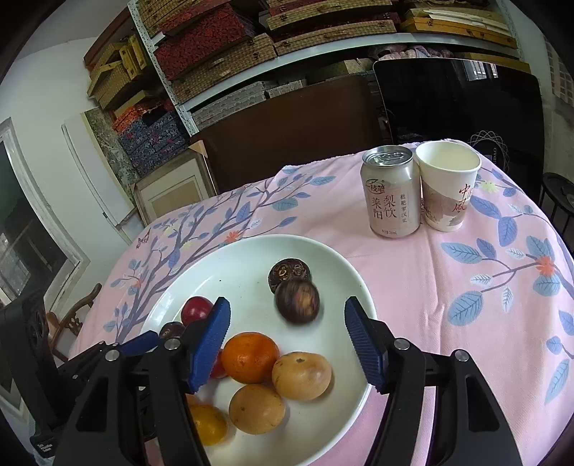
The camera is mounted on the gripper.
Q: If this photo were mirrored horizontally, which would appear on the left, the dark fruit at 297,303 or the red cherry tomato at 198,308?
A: the dark fruit
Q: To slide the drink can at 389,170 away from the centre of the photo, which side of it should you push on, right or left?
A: left
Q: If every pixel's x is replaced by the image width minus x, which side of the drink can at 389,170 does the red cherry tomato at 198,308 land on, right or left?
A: right
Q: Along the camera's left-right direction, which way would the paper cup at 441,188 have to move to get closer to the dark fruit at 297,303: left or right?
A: left
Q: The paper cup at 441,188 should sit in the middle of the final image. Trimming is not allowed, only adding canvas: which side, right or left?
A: right
